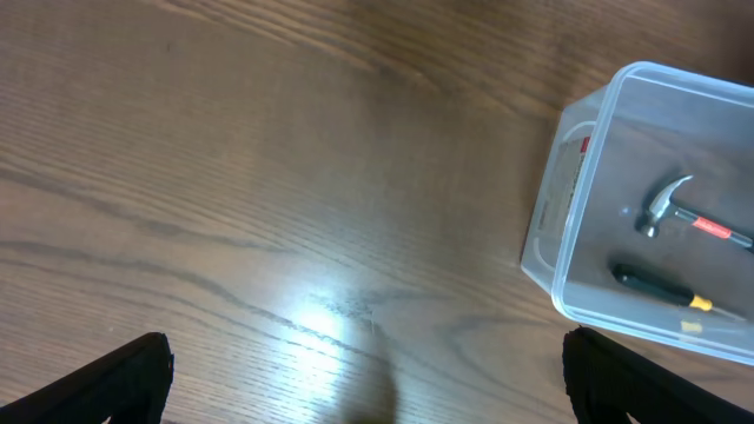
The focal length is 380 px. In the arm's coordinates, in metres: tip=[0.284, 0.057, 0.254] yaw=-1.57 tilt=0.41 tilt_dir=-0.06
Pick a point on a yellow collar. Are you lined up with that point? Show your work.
Yellow collar: pixel (701, 303)
Spot straight below the gripper: (370, 234)
Gap right in the picture ≈ 0.323 m
Gap up in the picture ≈ -0.064 m
Picture right, in the arm's axes = (cos(yaw), sin(yaw)) = (cos(-1.57), sin(-1.57)) = (0.001, -1.000)
Picture up, in the arm's axes = (-sin(yaw), cos(yaw)) = (1.000, 0.001)
Move = gap right * picture right + gap up * picture up = 0.323 * (0.001, -1.000) + (-0.064) * (1.000, 0.001) = (-0.064, -0.323) m
Target = tip + move = (0.284, 0.057) + (-0.064, -0.323) = (0.220, -0.266) m
Length of the move = sqrt((-0.064)^2 + (-0.323)^2) = 0.329 m
Lined up (within 0.02 m)? 0.329 >= 0.02, so no
